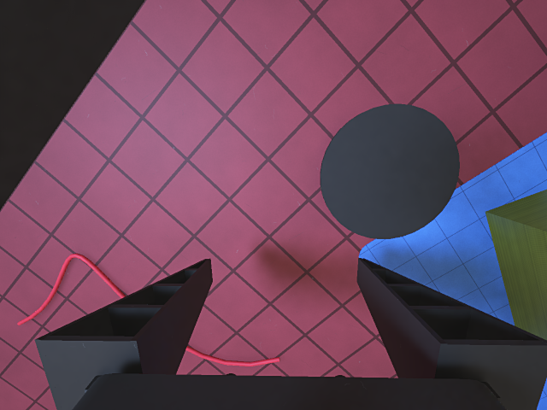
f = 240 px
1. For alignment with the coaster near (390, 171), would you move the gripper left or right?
Right.
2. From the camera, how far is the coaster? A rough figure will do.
18 cm.
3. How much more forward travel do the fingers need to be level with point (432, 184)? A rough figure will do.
4 cm.
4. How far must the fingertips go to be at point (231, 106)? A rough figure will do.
13 cm.
